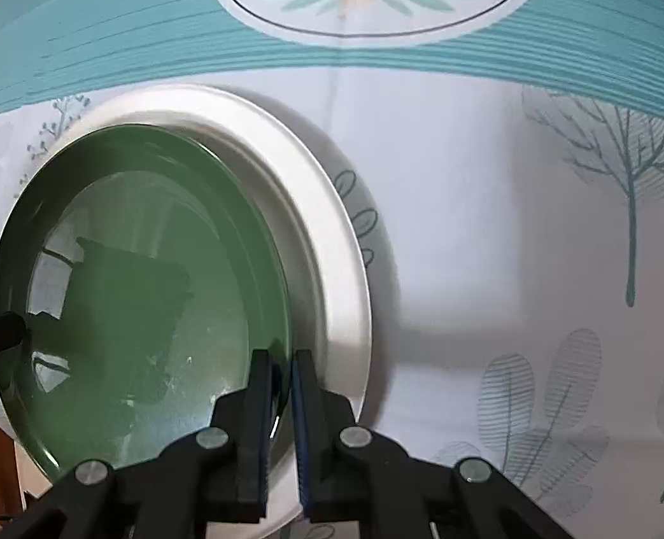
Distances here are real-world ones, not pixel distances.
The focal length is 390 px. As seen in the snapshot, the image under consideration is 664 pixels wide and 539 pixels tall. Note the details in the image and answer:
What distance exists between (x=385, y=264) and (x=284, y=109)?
0.080 metres

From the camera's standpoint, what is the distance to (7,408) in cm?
13.9

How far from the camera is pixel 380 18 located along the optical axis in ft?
0.502

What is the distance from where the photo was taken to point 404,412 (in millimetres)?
142

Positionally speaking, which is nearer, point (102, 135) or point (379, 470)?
point (379, 470)

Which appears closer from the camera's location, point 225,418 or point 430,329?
point 225,418

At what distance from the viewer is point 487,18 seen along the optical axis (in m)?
0.142

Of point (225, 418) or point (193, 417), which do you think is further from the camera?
point (193, 417)

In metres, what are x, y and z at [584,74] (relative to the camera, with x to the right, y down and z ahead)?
(0.116, -0.084, 0.131)

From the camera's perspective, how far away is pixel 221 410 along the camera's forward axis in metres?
0.090

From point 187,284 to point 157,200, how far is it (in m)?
0.038

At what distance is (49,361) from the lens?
152 millimetres

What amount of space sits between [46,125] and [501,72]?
0.901 feet

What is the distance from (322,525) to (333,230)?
12.7 centimetres

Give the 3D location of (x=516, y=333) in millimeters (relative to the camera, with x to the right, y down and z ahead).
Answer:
(70, 24, 135)

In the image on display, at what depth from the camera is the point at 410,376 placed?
0.142m

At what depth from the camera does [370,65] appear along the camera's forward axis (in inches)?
6.01

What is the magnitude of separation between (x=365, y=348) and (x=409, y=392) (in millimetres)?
31

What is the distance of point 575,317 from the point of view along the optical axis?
12.9 centimetres

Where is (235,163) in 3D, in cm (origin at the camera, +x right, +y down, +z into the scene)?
(-3.6, -4.0, 14.1)

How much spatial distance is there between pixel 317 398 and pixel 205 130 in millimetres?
115
